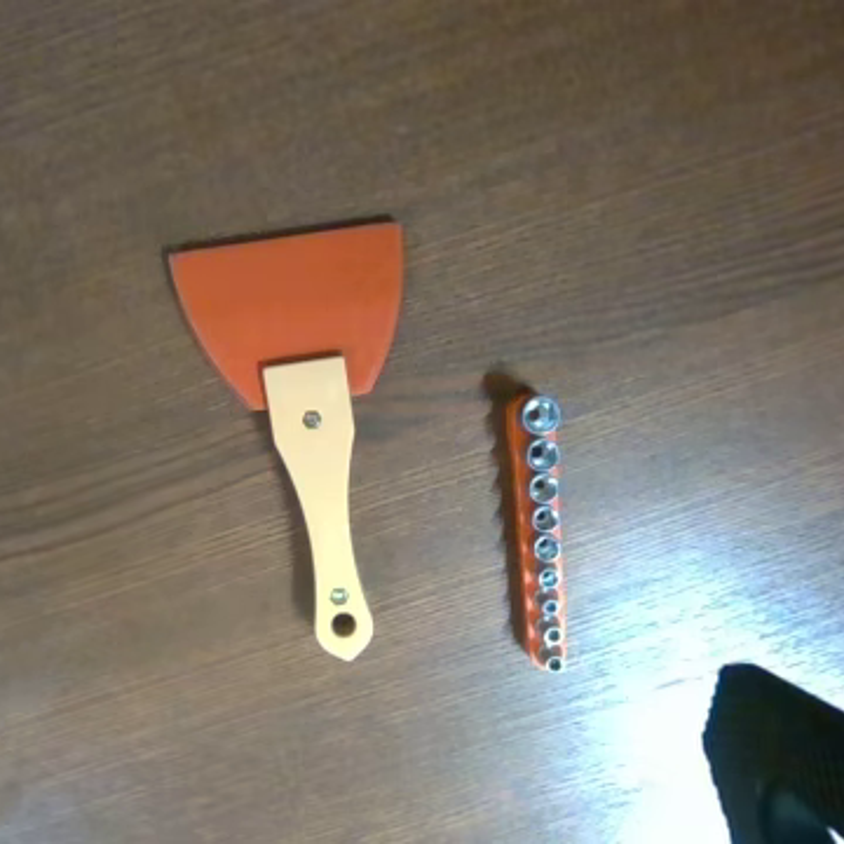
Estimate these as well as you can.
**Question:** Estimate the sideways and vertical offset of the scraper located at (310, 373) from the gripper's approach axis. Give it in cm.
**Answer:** left 1.2 and down 4.2

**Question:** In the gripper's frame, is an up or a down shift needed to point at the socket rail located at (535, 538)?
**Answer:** down

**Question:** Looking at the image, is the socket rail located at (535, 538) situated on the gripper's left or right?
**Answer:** right

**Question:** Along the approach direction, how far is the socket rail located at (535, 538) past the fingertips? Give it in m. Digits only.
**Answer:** 0.205

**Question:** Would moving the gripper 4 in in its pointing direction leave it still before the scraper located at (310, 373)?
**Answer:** Yes.

